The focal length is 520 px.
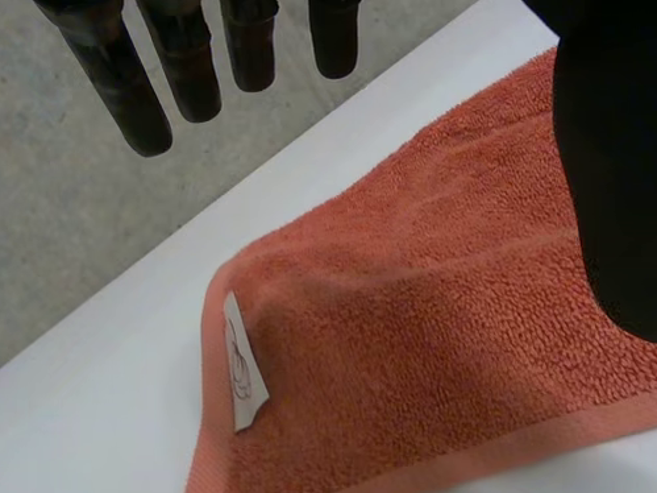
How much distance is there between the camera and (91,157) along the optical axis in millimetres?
520

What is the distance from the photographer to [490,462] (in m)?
0.151

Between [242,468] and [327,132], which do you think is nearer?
[242,468]

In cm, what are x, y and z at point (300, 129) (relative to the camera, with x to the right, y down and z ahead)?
(-3.2, -13.7, 61.6)

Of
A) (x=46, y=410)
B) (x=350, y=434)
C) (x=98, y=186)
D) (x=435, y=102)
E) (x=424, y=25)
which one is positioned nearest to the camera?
(x=350, y=434)

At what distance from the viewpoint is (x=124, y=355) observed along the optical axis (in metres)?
0.363

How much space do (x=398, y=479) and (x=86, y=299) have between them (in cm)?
46.6

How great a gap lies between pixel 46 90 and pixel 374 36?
368 mm

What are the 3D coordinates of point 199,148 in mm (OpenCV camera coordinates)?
(-139, -106, 567)

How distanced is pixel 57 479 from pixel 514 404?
246 millimetres

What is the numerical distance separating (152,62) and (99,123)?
3.14 inches

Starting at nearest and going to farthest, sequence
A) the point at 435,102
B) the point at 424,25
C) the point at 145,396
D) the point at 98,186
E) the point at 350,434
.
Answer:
1. the point at 350,434
2. the point at 145,396
3. the point at 435,102
4. the point at 98,186
5. the point at 424,25

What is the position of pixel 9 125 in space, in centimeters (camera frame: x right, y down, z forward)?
(-29.2, -11.0, 48.4)

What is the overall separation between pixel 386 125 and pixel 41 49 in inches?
12.74

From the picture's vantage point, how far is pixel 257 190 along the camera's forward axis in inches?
20.57

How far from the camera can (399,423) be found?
0.563 feet

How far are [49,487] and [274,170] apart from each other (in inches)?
13.96

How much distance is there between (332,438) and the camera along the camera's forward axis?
0.592 ft

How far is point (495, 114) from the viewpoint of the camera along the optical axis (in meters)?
0.251

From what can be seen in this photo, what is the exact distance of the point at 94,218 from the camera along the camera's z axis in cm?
53.1

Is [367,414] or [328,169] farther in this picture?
[328,169]

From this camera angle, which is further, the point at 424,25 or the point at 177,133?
the point at 424,25

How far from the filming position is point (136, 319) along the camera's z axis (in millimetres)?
410
